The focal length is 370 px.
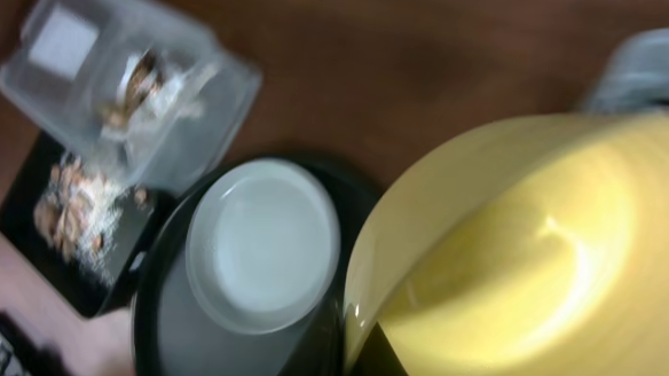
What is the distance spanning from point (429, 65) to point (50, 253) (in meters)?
0.590

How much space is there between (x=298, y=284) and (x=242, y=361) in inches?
4.29

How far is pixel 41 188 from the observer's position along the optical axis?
23.12 inches

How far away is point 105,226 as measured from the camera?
0.529 m

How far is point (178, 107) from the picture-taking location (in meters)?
0.383

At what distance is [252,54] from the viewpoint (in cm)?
49.4

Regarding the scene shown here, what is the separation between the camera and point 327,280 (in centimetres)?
37.7

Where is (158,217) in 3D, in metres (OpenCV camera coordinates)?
(-0.217, 0.036, 0.464)

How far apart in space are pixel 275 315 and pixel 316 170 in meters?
0.163

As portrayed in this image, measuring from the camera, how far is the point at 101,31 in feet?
1.873

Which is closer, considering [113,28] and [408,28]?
[408,28]

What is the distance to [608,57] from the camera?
0.336 metres

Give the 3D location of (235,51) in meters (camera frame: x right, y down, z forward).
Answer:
(-0.135, -0.187, 0.506)

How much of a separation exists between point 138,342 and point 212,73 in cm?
32.9

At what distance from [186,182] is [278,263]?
162 millimetres

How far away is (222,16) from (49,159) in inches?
13.79

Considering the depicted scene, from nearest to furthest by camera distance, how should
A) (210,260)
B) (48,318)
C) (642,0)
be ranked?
(642,0) < (210,260) < (48,318)

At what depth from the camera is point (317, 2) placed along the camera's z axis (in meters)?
0.471

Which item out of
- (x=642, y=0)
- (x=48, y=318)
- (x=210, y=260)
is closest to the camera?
(x=642, y=0)

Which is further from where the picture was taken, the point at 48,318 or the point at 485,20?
the point at 48,318

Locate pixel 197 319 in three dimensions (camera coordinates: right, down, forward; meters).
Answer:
(-0.162, 0.156, 0.446)

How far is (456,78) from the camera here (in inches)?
15.22

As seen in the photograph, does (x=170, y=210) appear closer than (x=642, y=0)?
No
